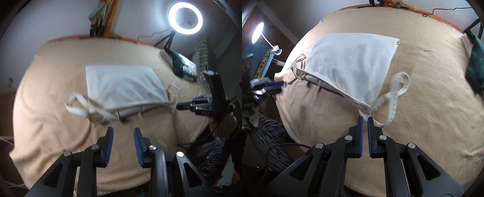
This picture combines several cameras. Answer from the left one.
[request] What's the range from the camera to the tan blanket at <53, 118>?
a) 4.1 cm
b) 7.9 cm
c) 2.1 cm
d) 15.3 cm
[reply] d) 15.3 cm
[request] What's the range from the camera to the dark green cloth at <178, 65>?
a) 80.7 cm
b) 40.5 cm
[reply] b) 40.5 cm
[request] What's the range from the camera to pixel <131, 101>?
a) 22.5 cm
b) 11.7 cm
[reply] a) 22.5 cm
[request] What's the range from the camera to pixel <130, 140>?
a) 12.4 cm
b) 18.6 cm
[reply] b) 18.6 cm
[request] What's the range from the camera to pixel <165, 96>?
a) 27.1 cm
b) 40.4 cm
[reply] a) 27.1 cm
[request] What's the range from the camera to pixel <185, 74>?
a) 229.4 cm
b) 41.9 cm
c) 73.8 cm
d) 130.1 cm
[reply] b) 41.9 cm
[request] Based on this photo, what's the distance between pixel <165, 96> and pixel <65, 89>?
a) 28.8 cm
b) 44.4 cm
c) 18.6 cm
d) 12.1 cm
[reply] a) 28.8 cm
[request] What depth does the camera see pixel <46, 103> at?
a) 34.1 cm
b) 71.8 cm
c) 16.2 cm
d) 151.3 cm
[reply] c) 16.2 cm
